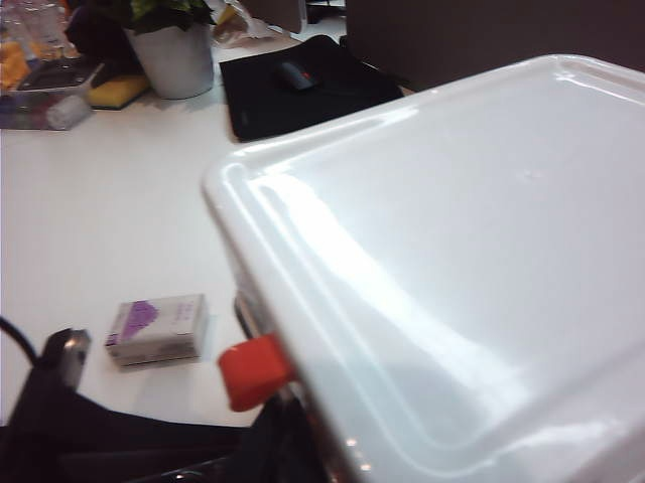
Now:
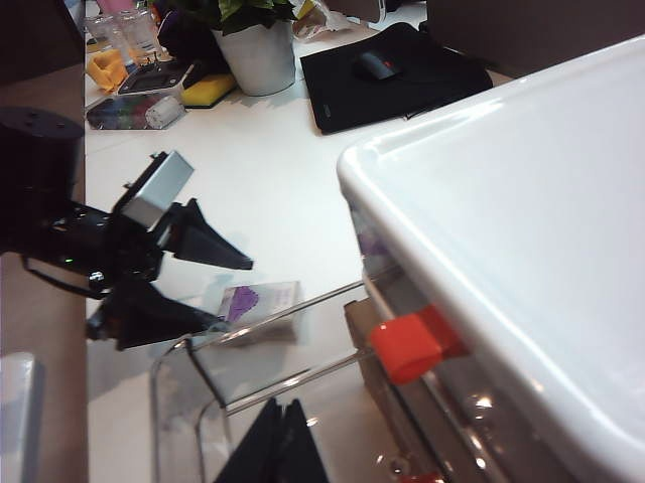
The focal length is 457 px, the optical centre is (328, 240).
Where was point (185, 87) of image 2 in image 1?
[93, 86]
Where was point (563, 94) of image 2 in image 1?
[433, 113]
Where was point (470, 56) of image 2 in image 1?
[385, 73]
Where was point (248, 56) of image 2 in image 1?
[162, 58]
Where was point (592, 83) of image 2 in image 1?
[461, 104]
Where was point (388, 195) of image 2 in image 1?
[247, 212]
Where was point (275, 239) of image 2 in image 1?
[182, 250]
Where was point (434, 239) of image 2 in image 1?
[285, 261]
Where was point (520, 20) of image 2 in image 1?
[430, 41]
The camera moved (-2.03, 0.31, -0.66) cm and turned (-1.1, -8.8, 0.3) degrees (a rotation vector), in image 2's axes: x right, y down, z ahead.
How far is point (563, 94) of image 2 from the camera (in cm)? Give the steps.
Match in image 1: (433, 113)
Lens distortion: small
Without the rotation = (433, 113) rotated by (1.1, 8.8, -0.3) degrees = (510, 96)
Parallax in x = 510 - 563 = -53 px
Pixels from centre = 510 - 328 = 182 px
Depth = (focal length * move right - pixels from centre * move ahead) / parallax = (457 * (-2.03) - 182 * (-0.66)) / (-53) = (-927.71 - (-120.12)) / (-53) = -807.59 / (-53) = 15.2 cm
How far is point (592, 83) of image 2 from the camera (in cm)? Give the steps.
Match in image 1: (461, 104)
Lens distortion: small
Without the rotation = (461, 104) rotated by (1.1, 8.8, -0.3) degrees = (542, 85)
Parallax in x = 542 - 592 = -50 px
Pixels from centre = 542 - 328 = 214 px
Depth = (focal length * move right - pixels from centre * move ahead) / parallax = (457 * (-2.03) - 214 * (-0.66)) / (-50) = (-927.71 - (-141.24)) / (-50) = -786.47 / (-50) = 15.7 cm
